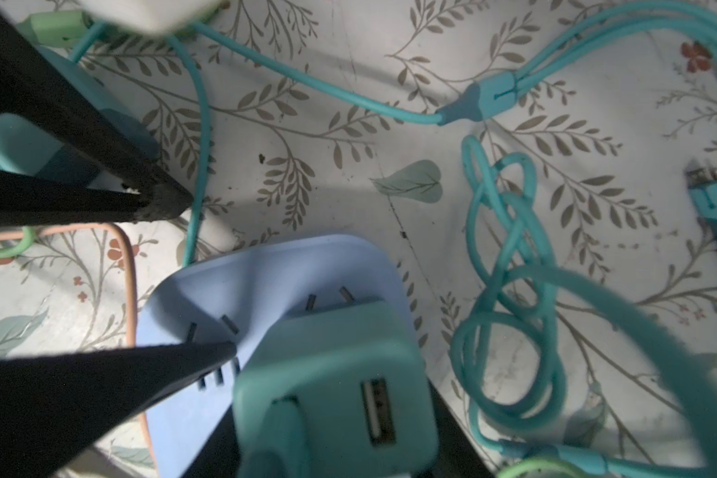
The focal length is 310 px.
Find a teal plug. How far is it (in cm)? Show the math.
Pixel: (338, 361)
Endpoints: (234, 417), (427, 380)
Apparent span = sqrt((427 - 234)**2 + (417 - 380)**2) = 197 px
True span ~ 4.0 cm
Distance from the camera = focal length * true span / apparent span = 310 * 4.0 / 197 = 6.3 cm
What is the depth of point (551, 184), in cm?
14.1
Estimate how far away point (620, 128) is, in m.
0.14
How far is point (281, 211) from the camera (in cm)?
13.9
